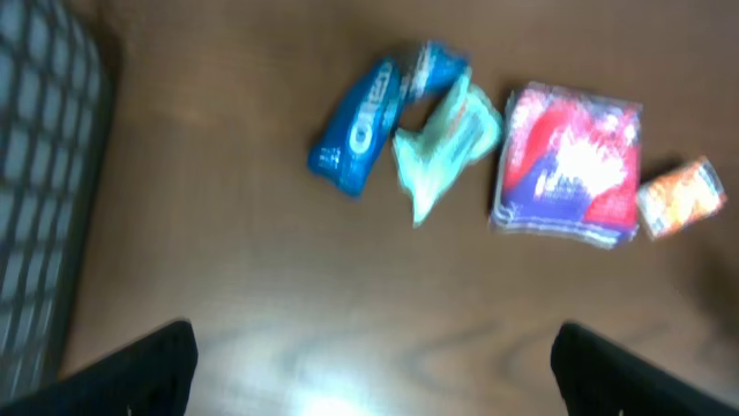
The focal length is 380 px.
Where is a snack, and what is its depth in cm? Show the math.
Position in the image: (681, 198)
Opposite edges: (669, 174), (691, 222)
Size in pixels = √((691 - 669)² + (222 - 174)²) = 53 px
Physical size ≈ 5.6 cm
Distance from the camera = focal length × physical size / size in pixels = 380 × 5.6 / 53 = 40.2 cm
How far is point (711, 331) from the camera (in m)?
0.41
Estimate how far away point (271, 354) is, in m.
0.34
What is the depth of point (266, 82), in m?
0.36
